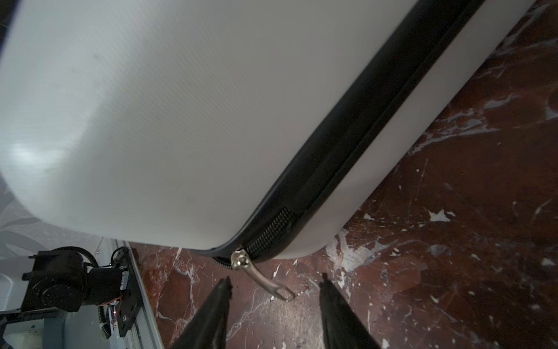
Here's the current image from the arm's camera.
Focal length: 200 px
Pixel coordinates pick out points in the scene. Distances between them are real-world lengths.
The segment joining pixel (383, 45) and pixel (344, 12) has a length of 0.028 m.
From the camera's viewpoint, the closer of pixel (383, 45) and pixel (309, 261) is pixel (383, 45).
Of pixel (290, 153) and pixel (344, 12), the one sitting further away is pixel (290, 153).
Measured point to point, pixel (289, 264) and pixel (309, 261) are 0.025 m apart.
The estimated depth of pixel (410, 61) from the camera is 0.091 m.
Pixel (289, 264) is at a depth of 0.214 m.
